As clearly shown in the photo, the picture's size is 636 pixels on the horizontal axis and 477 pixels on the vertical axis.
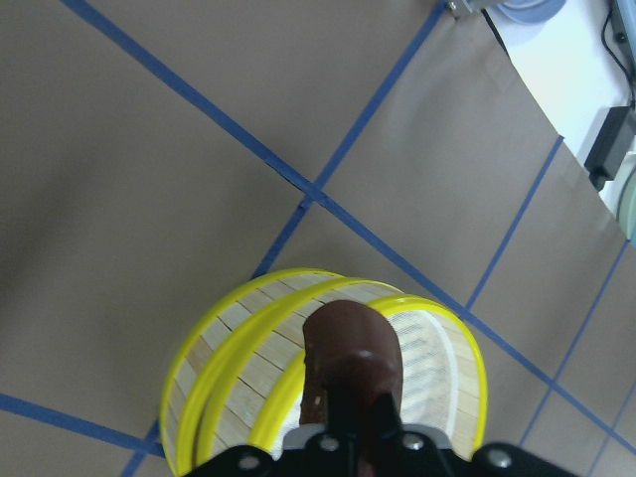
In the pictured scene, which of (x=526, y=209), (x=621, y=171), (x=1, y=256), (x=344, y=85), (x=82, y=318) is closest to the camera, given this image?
(x=1, y=256)

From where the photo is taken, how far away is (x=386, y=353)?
0.472ft

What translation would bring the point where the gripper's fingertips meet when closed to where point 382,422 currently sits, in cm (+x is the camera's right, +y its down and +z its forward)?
(0.5, -0.8, -3.4)

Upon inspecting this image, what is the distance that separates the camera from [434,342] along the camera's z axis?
378 millimetres

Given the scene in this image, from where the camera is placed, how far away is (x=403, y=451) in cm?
11.0

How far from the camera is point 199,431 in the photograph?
0.969ft

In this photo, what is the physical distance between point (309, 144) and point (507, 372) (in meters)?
0.40

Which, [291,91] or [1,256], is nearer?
[1,256]

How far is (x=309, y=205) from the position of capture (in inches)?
15.23

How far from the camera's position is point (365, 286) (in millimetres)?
330

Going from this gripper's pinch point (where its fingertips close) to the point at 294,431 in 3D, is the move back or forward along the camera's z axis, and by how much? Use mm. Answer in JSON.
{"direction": "back", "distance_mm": 38}

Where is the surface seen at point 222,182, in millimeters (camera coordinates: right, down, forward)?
(-75, -42, 346)

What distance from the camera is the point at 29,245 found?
0.29m

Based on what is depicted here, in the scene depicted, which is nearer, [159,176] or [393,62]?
[159,176]

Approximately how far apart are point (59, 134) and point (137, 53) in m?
0.07

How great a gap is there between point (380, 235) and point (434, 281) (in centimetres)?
9.3

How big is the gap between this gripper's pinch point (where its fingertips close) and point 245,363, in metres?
0.15

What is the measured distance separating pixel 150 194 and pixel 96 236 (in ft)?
0.15

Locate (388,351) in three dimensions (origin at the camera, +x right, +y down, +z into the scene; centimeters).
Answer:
(2.1, 3.6, 14.5)

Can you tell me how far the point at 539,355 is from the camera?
0.60 m

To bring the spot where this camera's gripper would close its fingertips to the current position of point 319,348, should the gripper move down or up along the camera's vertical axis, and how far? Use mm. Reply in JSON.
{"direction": "up", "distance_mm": 23}

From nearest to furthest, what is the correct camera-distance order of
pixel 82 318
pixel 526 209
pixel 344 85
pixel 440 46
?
1. pixel 82 318
2. pixel 344 85
3. pixel 440 46
4. pixel 526 209

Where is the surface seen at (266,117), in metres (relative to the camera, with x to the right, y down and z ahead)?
(-0.043, -0.092, 0.354)

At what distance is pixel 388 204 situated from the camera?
42.9 cm

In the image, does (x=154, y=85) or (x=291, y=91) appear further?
(x=291, y=91)

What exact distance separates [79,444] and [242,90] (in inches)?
11.11

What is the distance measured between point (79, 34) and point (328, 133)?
0.19m
